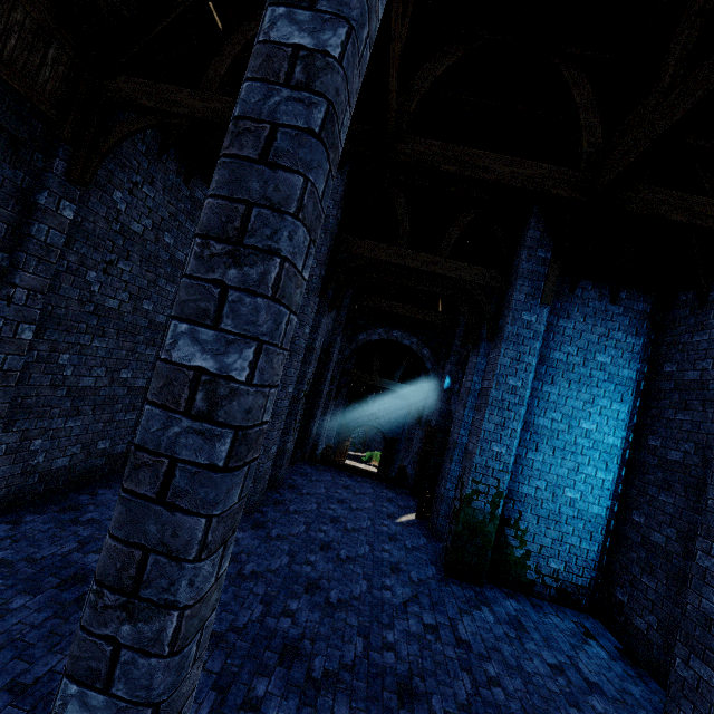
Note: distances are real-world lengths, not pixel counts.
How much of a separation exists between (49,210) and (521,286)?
28.4 feet

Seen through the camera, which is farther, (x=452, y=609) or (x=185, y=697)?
(x=452, y=609)

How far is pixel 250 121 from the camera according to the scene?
1718 millimetres

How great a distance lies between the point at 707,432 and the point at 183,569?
8.24m

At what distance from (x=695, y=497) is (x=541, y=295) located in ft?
14.8

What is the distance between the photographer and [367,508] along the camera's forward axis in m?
10.5

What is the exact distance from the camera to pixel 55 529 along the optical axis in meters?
5.67

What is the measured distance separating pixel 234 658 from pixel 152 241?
290 inches

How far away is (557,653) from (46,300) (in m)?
10.1

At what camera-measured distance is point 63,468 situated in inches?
265

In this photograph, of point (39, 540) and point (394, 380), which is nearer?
point (39, 540)

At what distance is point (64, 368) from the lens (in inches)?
244

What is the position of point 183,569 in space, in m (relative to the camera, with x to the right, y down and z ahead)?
(-0.76, 0.93, 1.57)

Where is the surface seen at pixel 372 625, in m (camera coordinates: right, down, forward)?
(0.23, 4.08, 5.43)

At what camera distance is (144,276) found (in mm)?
7500

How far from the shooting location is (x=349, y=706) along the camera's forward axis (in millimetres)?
3980

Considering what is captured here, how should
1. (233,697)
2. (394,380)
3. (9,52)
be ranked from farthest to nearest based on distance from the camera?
(394,380) → (9,52) → (233,697)

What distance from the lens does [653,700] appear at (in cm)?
547

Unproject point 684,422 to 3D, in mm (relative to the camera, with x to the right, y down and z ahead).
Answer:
(6127, 1221, 6680)

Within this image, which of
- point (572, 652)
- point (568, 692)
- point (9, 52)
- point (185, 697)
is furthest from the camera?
point (572, 652)

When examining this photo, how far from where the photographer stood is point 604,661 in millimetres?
6164

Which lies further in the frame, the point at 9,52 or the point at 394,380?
the point at 394,380

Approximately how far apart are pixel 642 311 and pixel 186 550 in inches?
390
